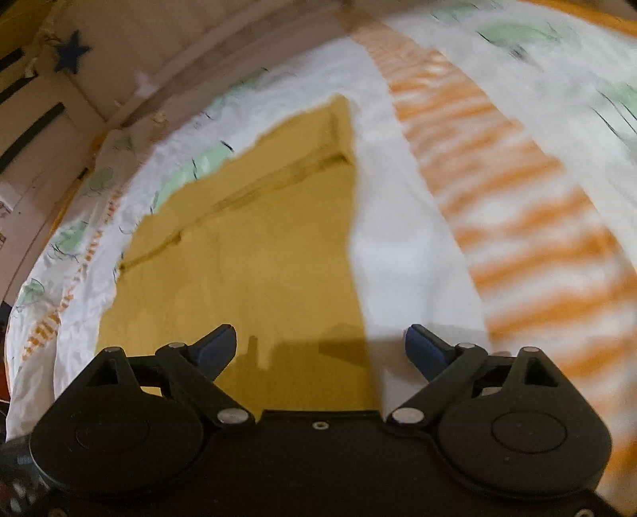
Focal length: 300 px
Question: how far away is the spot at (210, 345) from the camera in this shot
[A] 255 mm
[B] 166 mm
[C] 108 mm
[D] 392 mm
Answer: C

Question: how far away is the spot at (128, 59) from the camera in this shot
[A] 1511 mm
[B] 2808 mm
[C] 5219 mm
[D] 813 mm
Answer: D

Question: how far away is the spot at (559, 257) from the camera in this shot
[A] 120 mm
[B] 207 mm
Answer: A

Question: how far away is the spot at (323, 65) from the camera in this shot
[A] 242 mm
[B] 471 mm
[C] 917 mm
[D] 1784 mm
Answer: B

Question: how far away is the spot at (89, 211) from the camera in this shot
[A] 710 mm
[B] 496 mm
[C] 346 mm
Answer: A

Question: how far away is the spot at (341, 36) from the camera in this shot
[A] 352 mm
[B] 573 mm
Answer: B

